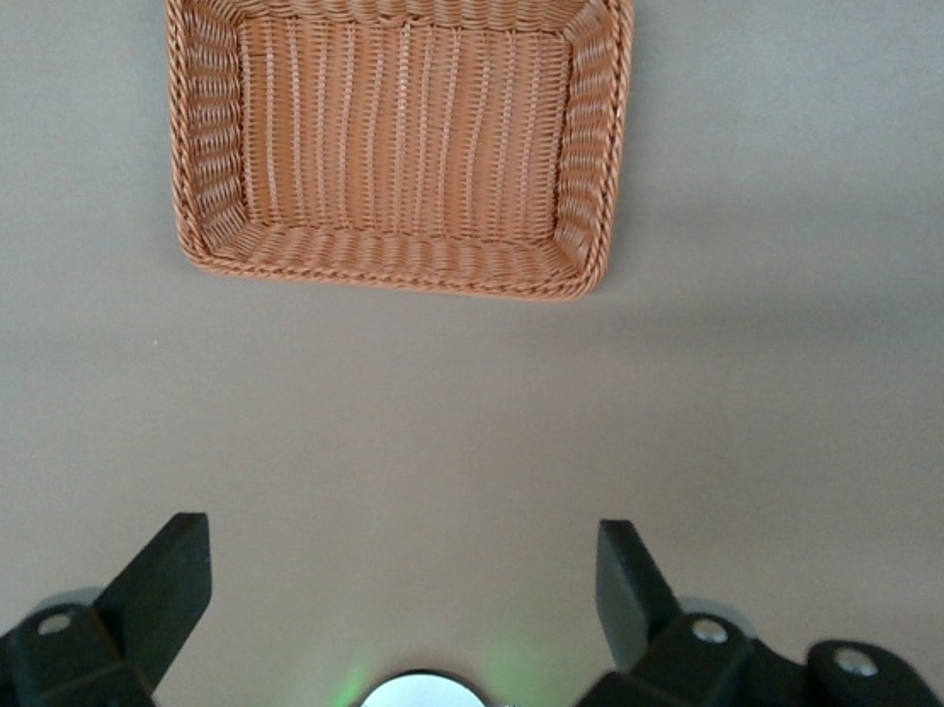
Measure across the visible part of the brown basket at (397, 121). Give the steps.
Actual size ≈ 34.5 cm
Edge pixels: (171, 106), (620, 137)
Apparent size = √((620 - 171)² + (137 - 106)²) = 450 px
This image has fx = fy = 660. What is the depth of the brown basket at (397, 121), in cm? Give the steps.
Distance = focal length · actual size / apparent size = 660 · 34.5 / 450 = 50.6 cm
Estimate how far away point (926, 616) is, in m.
0.651
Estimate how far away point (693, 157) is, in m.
0.557
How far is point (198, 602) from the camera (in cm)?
14.6
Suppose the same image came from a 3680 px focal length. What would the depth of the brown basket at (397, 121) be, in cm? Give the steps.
Distance = focal length · actual size / apparent size = 3680 · 34.5 / 450 = 282.1 cm
